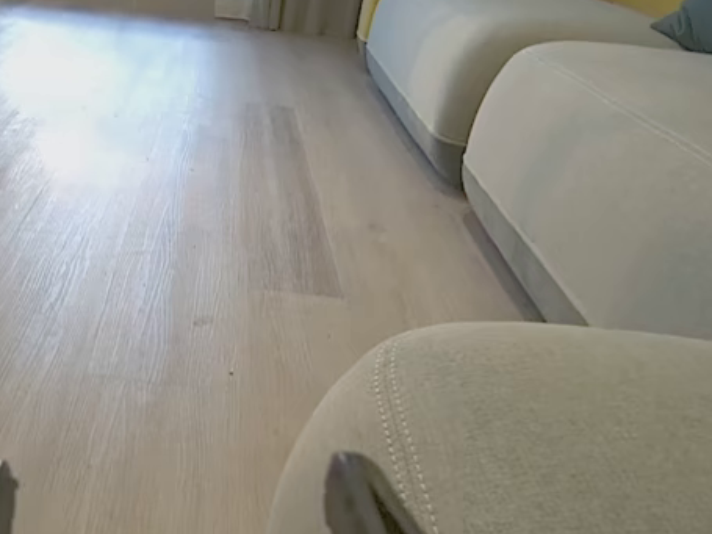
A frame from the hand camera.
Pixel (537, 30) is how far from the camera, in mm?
1692
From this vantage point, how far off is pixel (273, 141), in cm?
191.4
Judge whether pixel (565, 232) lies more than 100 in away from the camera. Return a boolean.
false
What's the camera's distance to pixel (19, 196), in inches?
53.7
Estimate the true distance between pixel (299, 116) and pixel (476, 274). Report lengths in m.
0.944
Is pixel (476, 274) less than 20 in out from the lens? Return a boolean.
false
